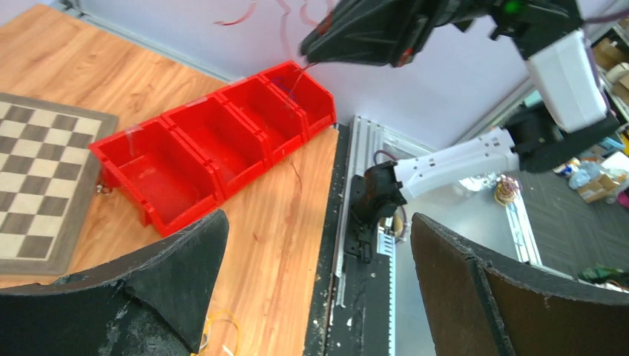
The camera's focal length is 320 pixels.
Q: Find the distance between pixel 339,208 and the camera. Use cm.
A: about 69.6 centimeters
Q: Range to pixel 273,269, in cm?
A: about 56.2 centimeters
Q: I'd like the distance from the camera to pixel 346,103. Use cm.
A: about 86.6 centimeters
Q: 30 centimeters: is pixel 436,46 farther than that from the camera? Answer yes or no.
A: yes
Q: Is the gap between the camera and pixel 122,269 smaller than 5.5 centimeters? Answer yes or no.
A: no
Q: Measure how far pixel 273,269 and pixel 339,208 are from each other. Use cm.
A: about 20.6 centimeters
